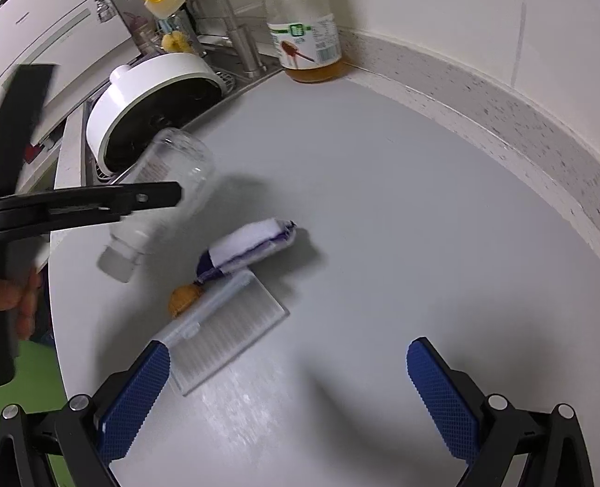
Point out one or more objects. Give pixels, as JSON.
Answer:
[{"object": "flat clear plastic lid", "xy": [231, 329]}]

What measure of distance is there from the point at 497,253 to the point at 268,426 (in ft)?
0.705

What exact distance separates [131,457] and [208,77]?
17.46 inches

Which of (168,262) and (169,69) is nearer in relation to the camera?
(168,262)

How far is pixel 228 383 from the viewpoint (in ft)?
0.602

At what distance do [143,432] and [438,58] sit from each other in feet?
1.522

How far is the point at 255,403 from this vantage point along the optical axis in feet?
0.568

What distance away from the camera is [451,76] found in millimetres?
244

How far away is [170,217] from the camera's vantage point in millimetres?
196

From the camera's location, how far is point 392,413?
0.501ft

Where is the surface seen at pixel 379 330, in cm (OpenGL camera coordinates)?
(5.4, -5.8, -18.3)

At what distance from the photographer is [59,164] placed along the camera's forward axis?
0.489 metres

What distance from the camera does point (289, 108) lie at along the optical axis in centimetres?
33.3

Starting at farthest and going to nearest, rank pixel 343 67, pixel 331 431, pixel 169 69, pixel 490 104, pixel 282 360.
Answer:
pixel 343 67
pixel 169 69
pixel 490 104
pixel 282 360
pixel 331 431

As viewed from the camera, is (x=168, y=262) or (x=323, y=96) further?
(x=323, y=96)

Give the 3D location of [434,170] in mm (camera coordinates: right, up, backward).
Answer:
(125, 69, -240)

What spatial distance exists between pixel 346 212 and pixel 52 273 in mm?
397

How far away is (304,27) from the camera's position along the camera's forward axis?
275 mm
